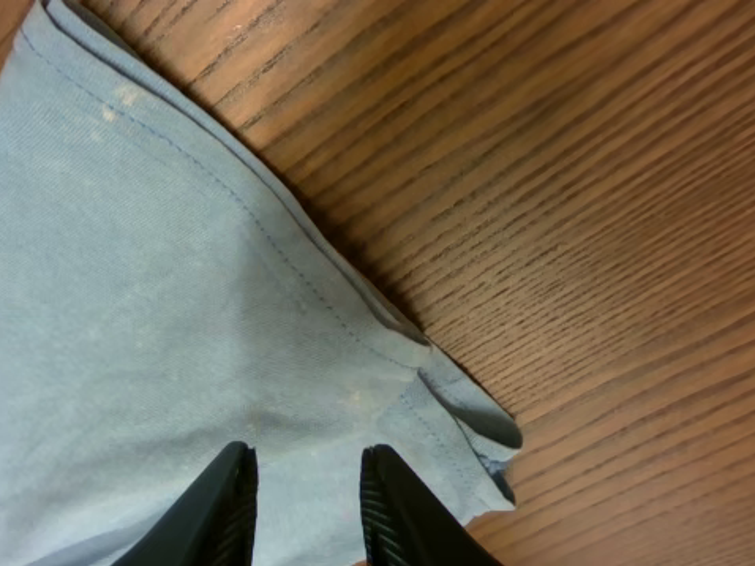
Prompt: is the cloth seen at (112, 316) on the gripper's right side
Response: No

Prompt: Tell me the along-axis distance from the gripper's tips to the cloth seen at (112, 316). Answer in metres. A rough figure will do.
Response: 0.08 metres

